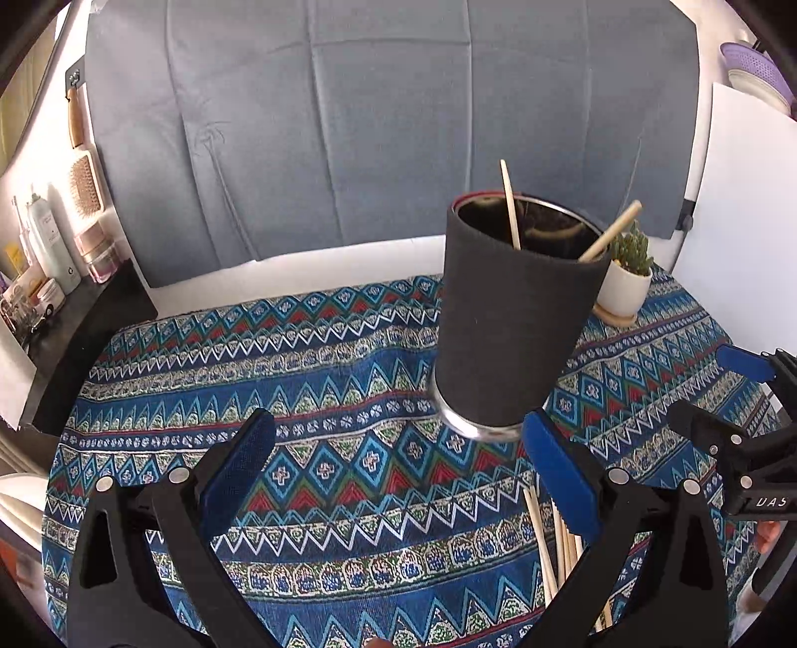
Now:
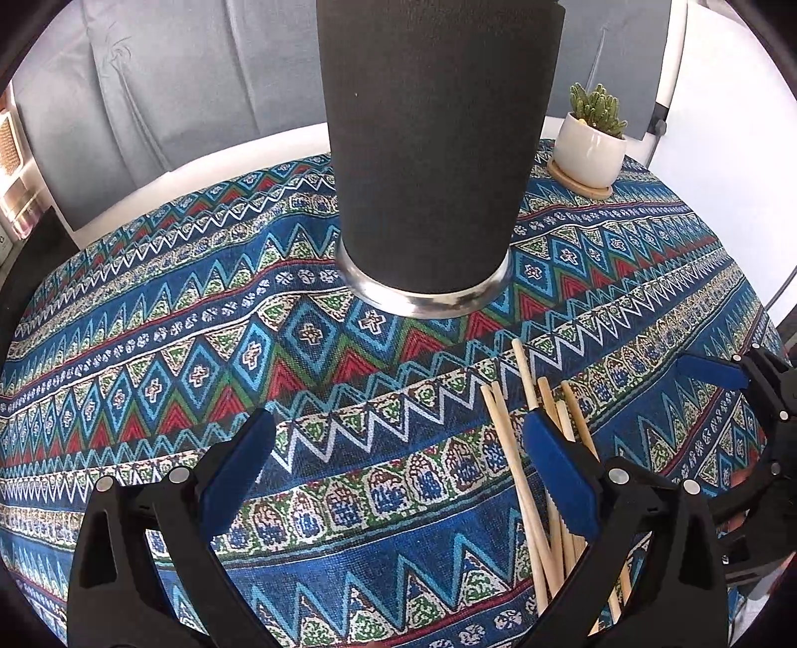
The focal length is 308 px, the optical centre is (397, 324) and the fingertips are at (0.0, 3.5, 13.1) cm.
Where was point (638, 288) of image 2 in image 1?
[643, 410]
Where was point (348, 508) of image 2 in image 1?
[438, 560]
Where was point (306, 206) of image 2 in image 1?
[401, 340]
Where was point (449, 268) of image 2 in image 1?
[510, 413]
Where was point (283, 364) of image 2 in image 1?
[398, 470]
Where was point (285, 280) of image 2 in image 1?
[394, 408]
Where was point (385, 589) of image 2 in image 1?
[456, 608]
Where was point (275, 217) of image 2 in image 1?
[377, 347]
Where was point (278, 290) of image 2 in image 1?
[389, 415]
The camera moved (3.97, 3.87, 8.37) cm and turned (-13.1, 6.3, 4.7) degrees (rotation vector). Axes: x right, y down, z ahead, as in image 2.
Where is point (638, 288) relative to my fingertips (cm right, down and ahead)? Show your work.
Same point in image 1: (643, 410)
Lens distortion: too large to triangulate
Estimated depth ≈ 18.5 cm
Right of the camera ≈ 18.9 cm
Down from the camera ≈ -2.9 cm
Offset = (right, down, depth) - fingertips = (18.9, -2.9, 18.5) - (0.0, 3.5, 13.1) = (18.9, -6.4, 5.4) cm
If I closed now, would that point be between the fingertips? no
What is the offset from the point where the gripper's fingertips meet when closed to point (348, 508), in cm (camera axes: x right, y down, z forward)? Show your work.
Same point in image 1: (438, 560)
Lens distortion: too large to triangulate
Estimated depth ≈ 11.2 cm
Right of the camera ≈ -2.1 cm
Down from the camera ≈ 7.7 cm
Offset = (right, down, depth) - fingertips = (-2.1, 7.7, 11.2) - (0.0, 3.5, 13.1) = (-2.1, 4.2, -1.9) cm
If I closed now, would that point be between the fingertips? no
